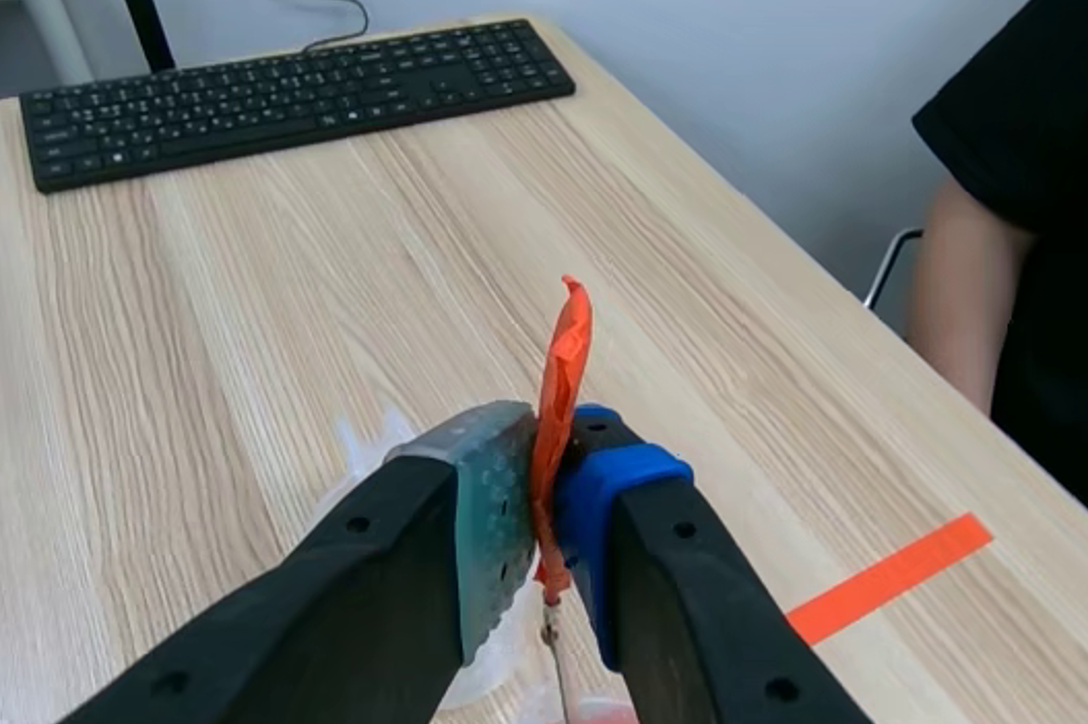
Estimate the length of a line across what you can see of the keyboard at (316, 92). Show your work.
Physical size: about 41.9 cm
Endpoints: (26, 145), (548, 50)
Size in the image = sqrt((548 - 26)^2 + (145 - 50)^2) = 531 px
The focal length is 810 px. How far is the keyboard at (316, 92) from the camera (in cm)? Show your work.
Distance = focal length * physical size / size in the image = 810 * 41.9 / 531 = 63.9 cm
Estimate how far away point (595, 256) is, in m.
0.574
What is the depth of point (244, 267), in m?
0.535
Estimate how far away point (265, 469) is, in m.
0.435
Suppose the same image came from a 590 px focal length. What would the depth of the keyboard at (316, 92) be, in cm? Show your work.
Distance = focal length * physical size / size in the image = 590 * 41.9 / 531 = 46.6 cm
